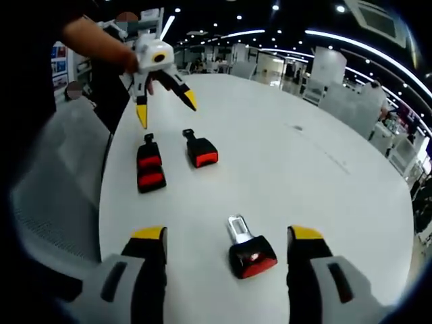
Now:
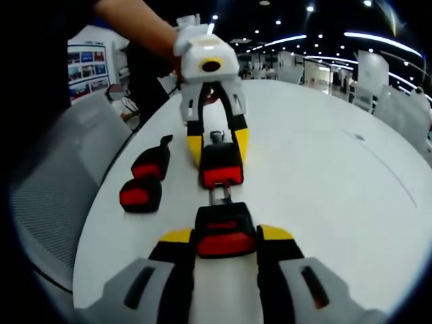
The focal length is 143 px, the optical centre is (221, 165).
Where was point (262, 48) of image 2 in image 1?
[217, 40]
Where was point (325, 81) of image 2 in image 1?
[278, 72]
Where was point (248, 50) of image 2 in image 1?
[202, 42]
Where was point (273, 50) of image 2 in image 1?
[228, 42]
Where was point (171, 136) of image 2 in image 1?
[151, 134]
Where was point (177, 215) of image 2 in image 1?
[181, 186]
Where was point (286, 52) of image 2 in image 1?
[241, 44]
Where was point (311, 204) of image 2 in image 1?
[259, 171]
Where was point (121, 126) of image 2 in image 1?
[100, 125]
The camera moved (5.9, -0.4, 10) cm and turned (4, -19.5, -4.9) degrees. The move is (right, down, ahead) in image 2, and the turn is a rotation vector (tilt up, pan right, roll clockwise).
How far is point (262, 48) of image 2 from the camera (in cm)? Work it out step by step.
Same point in image 1: (217, 40)
Lens distortion: too large to triangulate
Estimated depth: about 436.0 cm
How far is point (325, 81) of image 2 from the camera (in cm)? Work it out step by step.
Same point in image 1: (278, 72)
Lens distortion: too large to triangulate
Estimated depth: about 380.4 cm
